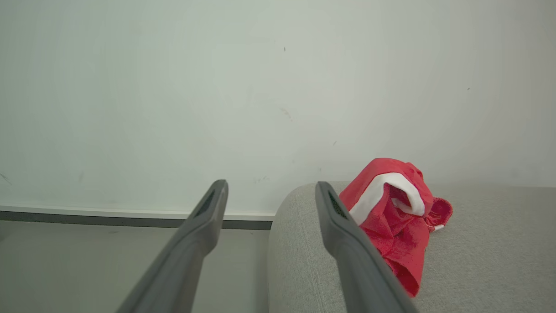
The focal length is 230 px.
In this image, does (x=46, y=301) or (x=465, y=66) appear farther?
(x=465, y=66)

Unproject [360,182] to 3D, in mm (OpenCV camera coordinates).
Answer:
(110, 35, 301)

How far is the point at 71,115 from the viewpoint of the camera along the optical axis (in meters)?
0.597

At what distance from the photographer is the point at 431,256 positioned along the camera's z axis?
277mm

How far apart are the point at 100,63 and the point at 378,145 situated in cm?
80.3

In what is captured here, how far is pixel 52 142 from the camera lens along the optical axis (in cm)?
61.9

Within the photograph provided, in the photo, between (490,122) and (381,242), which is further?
(490,122)

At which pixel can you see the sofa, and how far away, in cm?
[469, 258], 27.1 cm

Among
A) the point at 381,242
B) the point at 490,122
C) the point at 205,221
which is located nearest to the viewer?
the point at 205,221

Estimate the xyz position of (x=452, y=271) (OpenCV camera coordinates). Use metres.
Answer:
(0.211, 0.138, 0.256)

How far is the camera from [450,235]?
1.018 feet

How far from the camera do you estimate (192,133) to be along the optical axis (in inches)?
25.45

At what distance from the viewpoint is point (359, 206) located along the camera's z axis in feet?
0.888

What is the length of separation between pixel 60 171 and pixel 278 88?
71.5 cm

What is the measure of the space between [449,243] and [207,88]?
23.77 inches

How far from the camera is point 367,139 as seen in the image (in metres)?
0.698

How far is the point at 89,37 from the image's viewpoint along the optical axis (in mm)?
533

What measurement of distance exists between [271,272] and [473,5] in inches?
31.49
